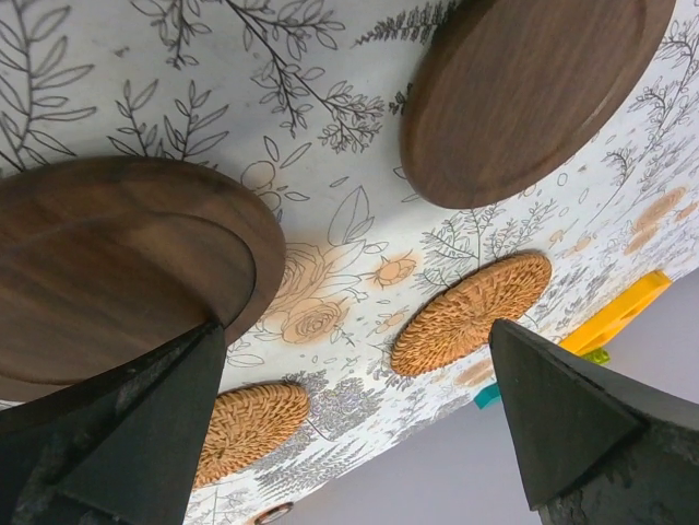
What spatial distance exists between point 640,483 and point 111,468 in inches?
3.38

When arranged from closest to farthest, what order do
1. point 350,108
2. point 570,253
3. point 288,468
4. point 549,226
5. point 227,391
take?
point 350,108, point 227,391, point 549,226, point 570,253, point 288,468

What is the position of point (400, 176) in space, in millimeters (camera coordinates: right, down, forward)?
(16, -26, 146)

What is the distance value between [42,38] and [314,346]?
0.156m

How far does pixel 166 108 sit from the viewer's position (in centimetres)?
9.5

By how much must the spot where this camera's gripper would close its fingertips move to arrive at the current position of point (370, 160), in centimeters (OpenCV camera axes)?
(0.4, -4.9, -1.5)

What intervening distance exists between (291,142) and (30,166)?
0.054 metres

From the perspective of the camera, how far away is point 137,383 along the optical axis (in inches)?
3.64

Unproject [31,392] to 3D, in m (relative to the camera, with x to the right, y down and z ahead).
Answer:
(-0.089, 0.036, 0.133)

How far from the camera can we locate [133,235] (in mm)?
107

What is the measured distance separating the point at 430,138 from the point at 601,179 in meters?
0.132

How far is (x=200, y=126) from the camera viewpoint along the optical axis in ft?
0.331

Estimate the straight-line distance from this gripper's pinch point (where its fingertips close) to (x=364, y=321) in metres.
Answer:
0.066

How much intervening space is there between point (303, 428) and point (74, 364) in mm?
185

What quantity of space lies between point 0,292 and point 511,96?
13.5 centimetres

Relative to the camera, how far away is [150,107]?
3.66 inches

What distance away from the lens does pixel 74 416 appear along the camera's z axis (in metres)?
0.073

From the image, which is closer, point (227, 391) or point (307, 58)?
point (307, 58)

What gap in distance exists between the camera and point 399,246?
0.179m

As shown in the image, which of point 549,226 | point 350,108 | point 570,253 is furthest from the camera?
point 570,253

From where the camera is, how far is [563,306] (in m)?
0.370

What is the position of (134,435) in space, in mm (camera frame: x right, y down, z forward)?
(-41, 33, 91)

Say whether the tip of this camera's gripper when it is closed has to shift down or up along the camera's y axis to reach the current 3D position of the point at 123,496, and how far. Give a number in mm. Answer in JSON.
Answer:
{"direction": "down", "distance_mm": 23}

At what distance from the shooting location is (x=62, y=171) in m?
0.092

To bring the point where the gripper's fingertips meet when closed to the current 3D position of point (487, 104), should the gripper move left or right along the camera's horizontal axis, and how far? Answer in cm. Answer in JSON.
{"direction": "right", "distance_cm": 3.6}

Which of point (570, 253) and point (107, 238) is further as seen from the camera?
point (570, 253)

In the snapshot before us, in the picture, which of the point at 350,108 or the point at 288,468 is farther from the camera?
the point at 288,468
